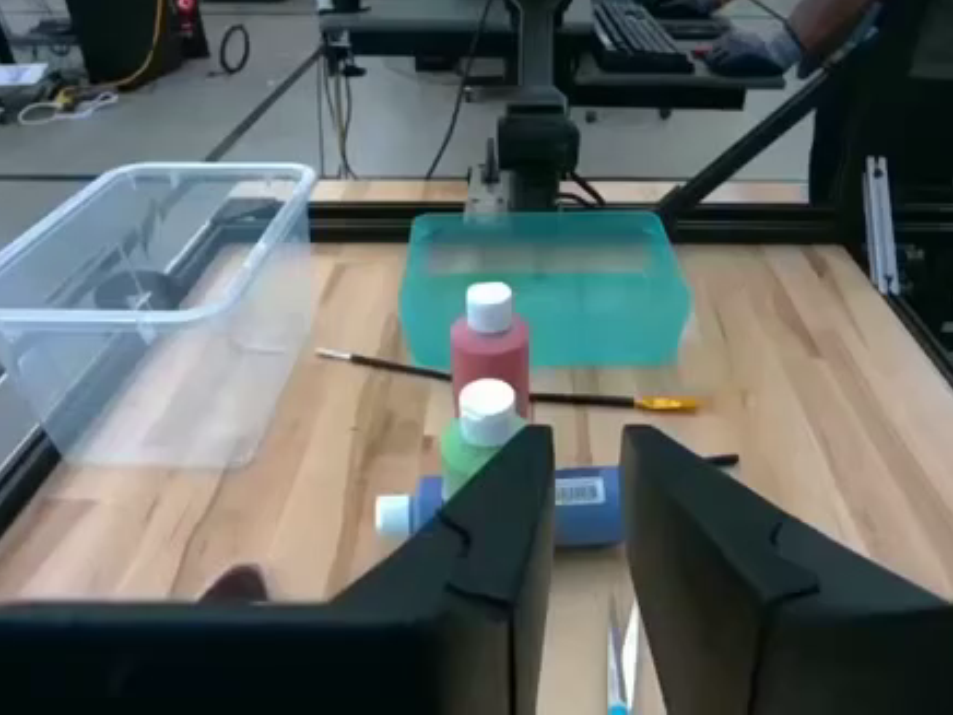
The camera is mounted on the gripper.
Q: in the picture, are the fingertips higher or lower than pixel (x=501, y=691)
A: higher
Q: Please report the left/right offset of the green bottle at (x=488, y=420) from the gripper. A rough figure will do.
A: 3 centimetres left
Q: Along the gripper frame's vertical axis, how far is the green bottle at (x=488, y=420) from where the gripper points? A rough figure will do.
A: 10 centimetres down
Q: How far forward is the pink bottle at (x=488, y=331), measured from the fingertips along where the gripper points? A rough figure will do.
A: 30 centimetres
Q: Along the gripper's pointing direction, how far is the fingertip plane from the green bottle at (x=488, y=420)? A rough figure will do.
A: 20 centimetres
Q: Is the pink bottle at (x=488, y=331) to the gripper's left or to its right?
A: left
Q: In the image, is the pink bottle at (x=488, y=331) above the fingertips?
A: yes
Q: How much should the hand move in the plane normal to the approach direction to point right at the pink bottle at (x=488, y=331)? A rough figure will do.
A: 3 centimetres left / 9 centimetres down
